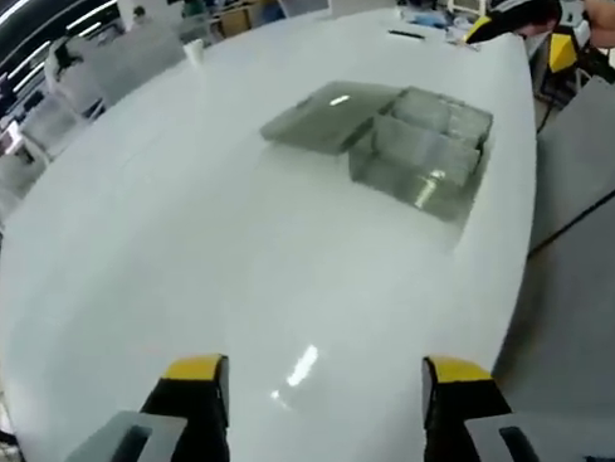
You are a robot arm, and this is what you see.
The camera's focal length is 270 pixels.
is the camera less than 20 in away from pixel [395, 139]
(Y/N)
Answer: Y
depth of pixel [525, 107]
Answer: 13.4 in
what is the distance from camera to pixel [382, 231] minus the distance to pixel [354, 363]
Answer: 2.4 in
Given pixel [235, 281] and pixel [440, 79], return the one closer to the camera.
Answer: Pixel [235, 281]
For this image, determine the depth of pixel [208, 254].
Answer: 9.5 in
